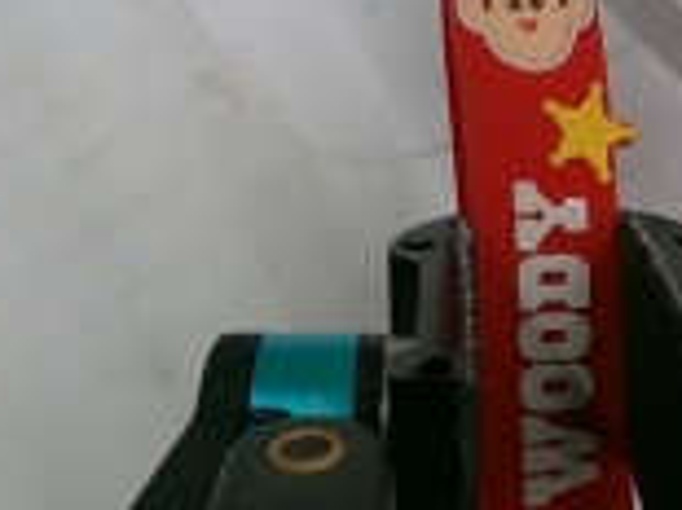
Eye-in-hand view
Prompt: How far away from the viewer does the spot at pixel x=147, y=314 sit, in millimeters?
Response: ~146 mm

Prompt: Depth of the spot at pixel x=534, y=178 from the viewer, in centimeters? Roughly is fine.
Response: ~10 cm

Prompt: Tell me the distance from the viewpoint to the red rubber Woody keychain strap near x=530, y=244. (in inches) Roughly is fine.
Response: ~4 in

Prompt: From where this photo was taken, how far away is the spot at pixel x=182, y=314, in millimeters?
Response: ~145 mm

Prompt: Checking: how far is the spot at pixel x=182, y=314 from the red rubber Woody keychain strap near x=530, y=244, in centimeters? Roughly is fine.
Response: ~6 cm

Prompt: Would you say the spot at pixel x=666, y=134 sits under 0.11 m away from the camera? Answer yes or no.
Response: no

